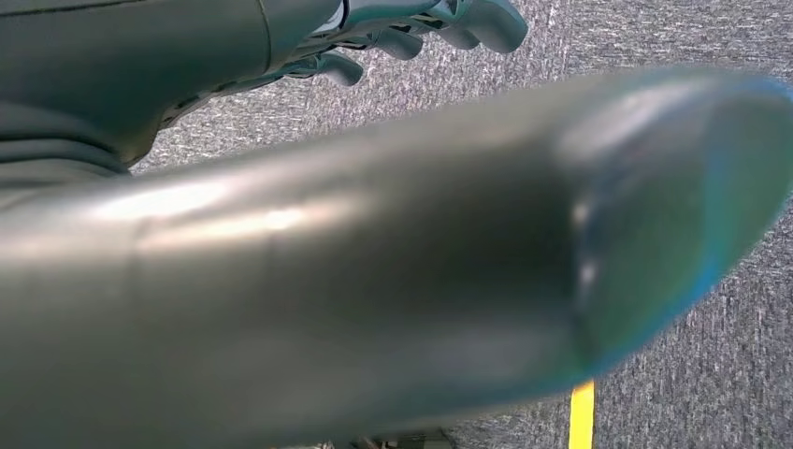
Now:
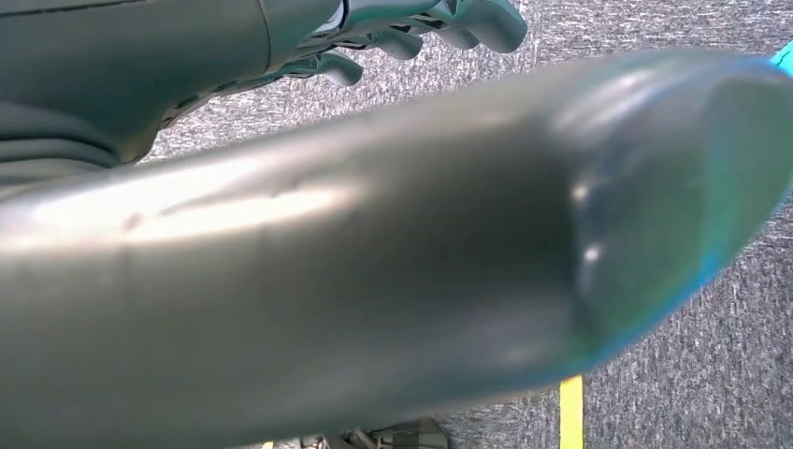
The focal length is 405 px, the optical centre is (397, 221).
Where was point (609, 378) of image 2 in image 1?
[622, 397]
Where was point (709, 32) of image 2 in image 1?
[748, 45]
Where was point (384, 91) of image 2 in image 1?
[407, 90]
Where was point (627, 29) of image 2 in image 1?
[662, 39]
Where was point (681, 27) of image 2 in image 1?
[719, 39]
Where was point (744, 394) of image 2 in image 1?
[764, 424]
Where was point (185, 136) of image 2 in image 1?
[206, 126]
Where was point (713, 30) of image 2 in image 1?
[753, 43]
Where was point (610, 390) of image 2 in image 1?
[622, 410]
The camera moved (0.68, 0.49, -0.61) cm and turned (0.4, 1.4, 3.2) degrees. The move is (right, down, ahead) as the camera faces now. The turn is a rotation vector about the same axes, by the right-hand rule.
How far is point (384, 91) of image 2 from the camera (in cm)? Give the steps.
In image 1: (407, 90)
Lens distortion: small
Corrected for the turn = (407, 90) rotated by (-0.4, -1.4, -3.2) degrees = (390, 93)
Parallax in x = 390 - 384 = 6 px, too small to triangulate
Depth ≈ 43.1 cm
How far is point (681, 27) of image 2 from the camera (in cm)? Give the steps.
In image 1: (719, 39)
Lens distortion: small
Corrected for the turn = (719, 39) rotated by (-0.4, -1.4, -3.2) degrees = (692, 29)
Parallax in x = 692 - 681 = 11 px
Pixels from centre = 692 - 397 = 295 px
Depth = (focal length · move right - pixels from centre · move ahead) / parallax = (405 · 0.68 - 295 · (-0.61)) / 11 = (275.4 - (-179.95)) / 11 = 455.35 / 11 = 41.4 cm
